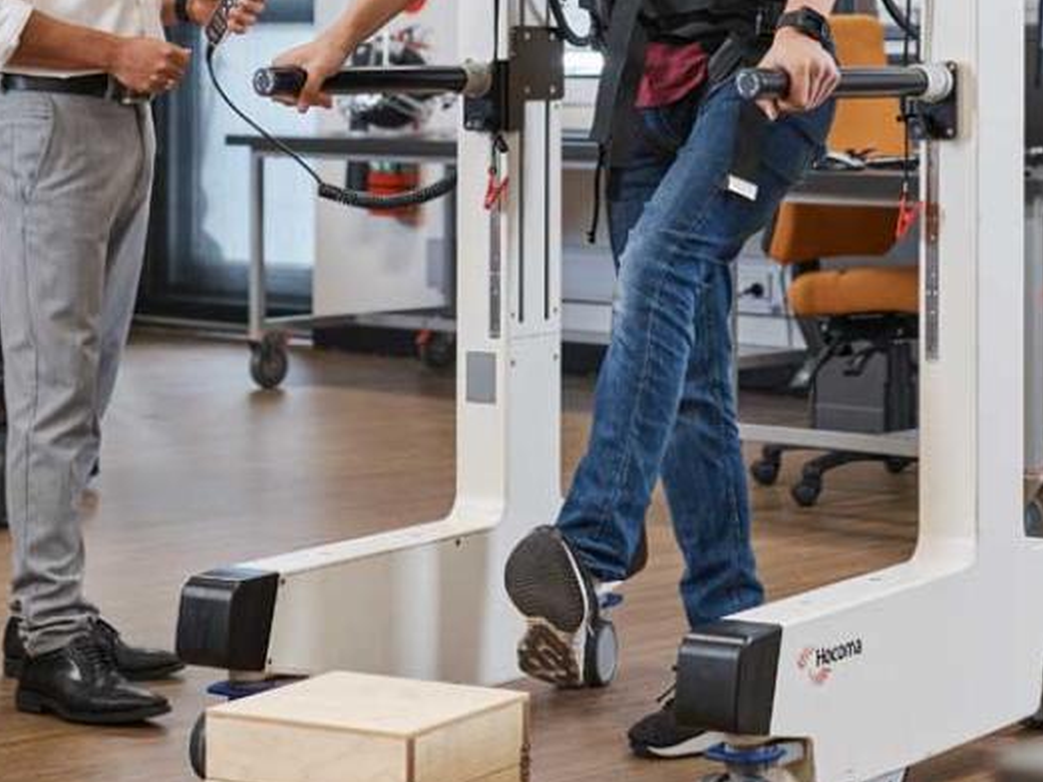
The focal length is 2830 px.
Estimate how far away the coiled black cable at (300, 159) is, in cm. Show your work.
Endpoints: (201, 55), (449, 193)
Physical size ≈ 43.2 cm
Size in pixels = √((449 - 201)² + (193 - 55)²) = 284 px
Distance = focal length × physical size / size in pixels = 2830 × 43.2 / 284 = 430.5 cm
